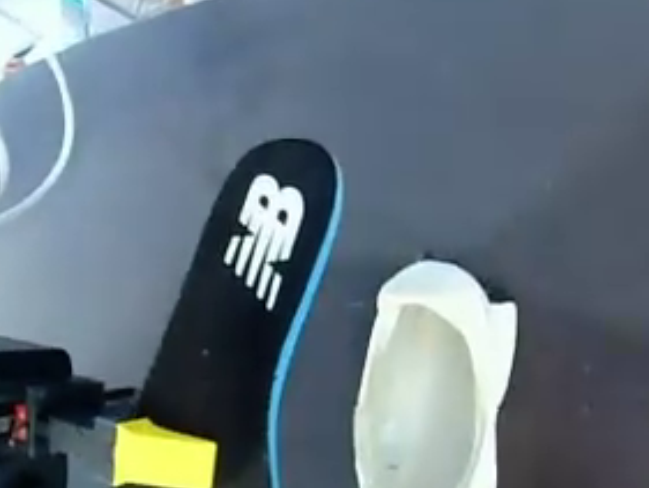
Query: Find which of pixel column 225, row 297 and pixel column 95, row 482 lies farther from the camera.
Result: Pixel column 95, row 482.
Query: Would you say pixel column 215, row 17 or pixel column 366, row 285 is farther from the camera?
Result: Pixel column 215, row 17.
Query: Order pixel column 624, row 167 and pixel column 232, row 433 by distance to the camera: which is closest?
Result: Pixel column 232, row 433.
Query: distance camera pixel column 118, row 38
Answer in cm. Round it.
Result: About 60 cm.
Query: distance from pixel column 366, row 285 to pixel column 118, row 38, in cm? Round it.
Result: About 50 cm.
